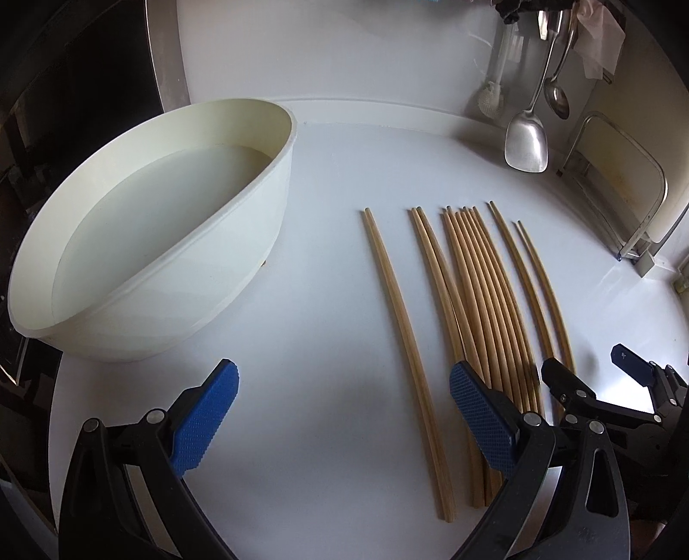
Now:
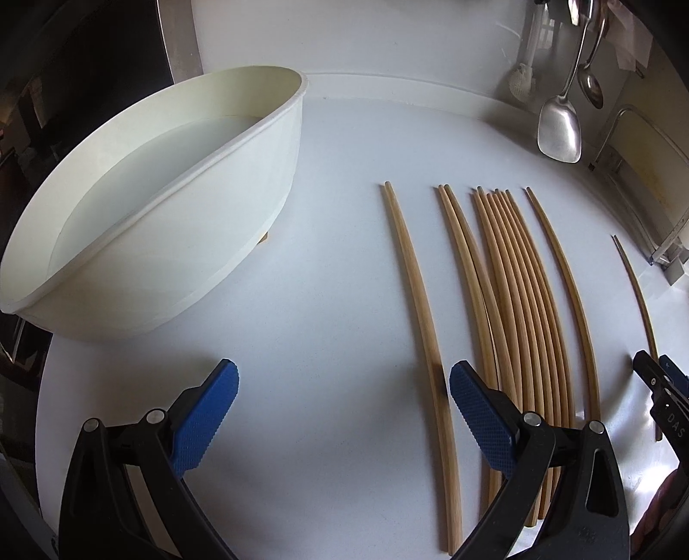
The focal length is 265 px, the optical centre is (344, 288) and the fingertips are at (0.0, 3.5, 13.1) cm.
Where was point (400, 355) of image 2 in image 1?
[386, 362]
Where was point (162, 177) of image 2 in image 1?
[162, 207]
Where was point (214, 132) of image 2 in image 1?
[207, 161]
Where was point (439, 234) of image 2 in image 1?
[413, 253]
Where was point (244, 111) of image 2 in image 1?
[234, 141]
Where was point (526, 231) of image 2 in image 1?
[491, 243]
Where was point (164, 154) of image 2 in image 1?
[160, 184]
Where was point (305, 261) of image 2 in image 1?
[299, 284]
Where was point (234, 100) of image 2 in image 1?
[224, 131]
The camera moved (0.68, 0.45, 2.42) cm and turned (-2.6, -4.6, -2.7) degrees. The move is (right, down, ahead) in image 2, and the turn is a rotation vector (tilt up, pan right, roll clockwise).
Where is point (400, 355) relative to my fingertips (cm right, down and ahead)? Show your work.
Same point in image 1: (386, 362)
Lens distortion: small
Corrected for the turn = (386, 362) rotated by (2.6, 4.6, 2.7) degrees = (404, 353)
Shift in x = 404 - 400 = 4 px, too small to triangulate
Depth by eye ≈ 12.3 cm
Right of the camera = (x - centre x) · depth / focal length = (400 - 344) · 12.3 / 265 = 2.6 cm
Down from the camera = (y - centre y) · depth / focal length = (355 - 288) · 12.3 / 265 = 3.1 cm
Offset = (right, down, depth) - fingertips = (2.6, 3.1, 12.3) - (0.0, 3.5, 13.1) = (2.6, -0.4, -0.8) cm
Would closing now pinch that exact spot? maybe
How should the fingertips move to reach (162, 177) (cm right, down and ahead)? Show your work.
Same point in image 1: (162, 207)
Lens distortion: too large to triangulate
Depth by eye ≈ 16.4 cm
Right of the camera ≈ -14.8 cm
Down from the camera ≈ -9.1 cm
Offset = (right, down, depth) - fingertips = (-14.8, -9.1, 16.4) - (0.0, 3.5, 13.1) = (-14.8, -12.6, 3.3) cm
Would closing now pinch that exact spot? no
